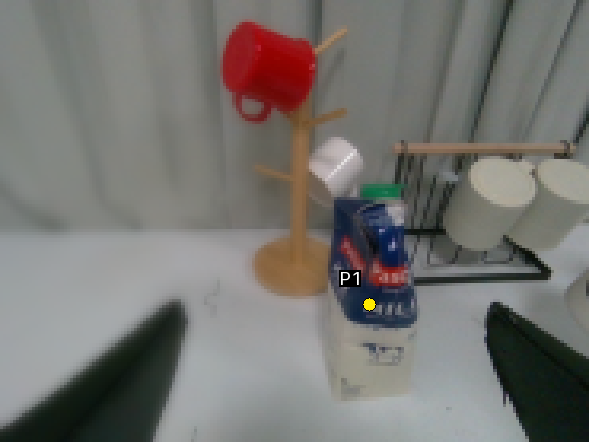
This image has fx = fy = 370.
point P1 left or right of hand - Right
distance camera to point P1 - 11 inches
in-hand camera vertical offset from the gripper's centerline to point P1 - 5 inches down
